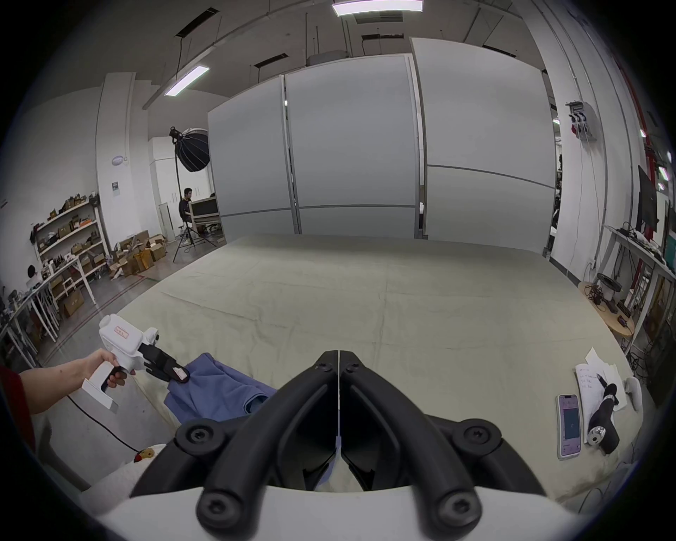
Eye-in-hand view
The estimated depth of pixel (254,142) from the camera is 143.2 cm.
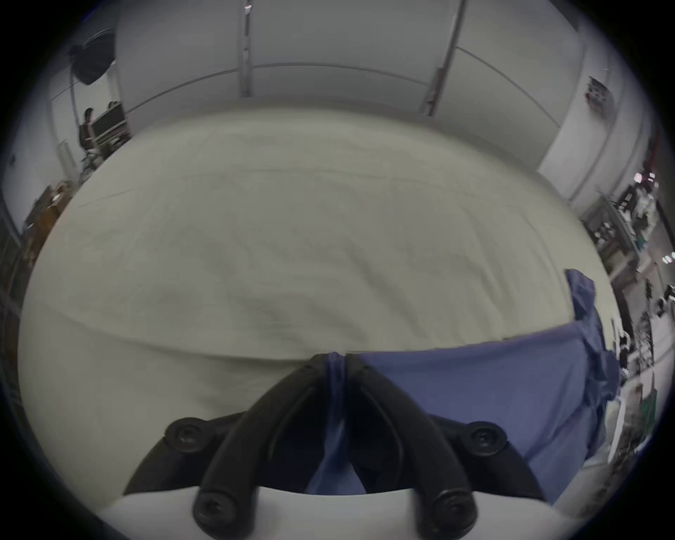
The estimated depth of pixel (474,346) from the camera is 13.3 cm.
